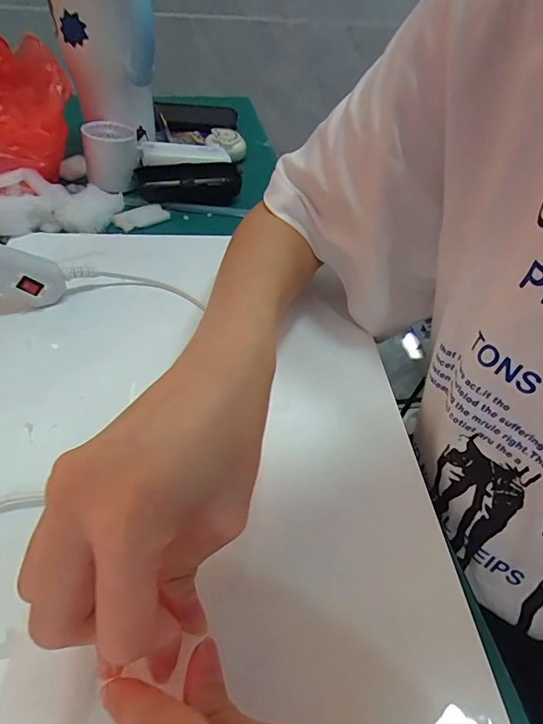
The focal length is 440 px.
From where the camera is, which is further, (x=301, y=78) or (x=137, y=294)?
(x=301, y=78)

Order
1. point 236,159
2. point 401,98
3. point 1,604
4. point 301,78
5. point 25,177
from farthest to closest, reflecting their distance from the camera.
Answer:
1. point 301,78
2. point 236,159
3. point 25,177
4. point 401,98
5. point 1,604

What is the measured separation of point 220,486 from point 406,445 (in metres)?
0.163

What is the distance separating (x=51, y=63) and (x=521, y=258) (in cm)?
42.6

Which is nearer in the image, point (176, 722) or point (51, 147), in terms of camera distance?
point (176, 722)

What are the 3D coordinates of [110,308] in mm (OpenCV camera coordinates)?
(-124, -41, 342)

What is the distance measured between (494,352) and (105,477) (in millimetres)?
186

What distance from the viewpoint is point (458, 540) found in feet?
0.844

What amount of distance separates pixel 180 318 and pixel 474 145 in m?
0.219

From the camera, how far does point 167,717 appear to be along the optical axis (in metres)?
0.116

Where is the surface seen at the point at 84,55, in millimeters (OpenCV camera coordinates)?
(-185, -303, 447)

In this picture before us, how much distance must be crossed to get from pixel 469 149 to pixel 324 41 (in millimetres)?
1053

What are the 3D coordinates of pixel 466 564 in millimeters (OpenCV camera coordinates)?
(115, 119, 255)

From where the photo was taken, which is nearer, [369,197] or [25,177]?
[369,197]

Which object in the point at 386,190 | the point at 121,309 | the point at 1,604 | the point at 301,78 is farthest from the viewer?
the point at 301,78

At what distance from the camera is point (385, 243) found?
0.267 metres

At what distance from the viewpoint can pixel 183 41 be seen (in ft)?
2.934

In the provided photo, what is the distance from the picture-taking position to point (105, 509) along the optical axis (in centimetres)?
12.0

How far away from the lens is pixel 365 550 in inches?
8.83

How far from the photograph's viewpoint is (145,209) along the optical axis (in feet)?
1.467

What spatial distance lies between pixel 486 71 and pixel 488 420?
162 mm

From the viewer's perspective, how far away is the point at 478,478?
0.245m

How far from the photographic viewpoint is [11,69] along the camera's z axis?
42.5 cm
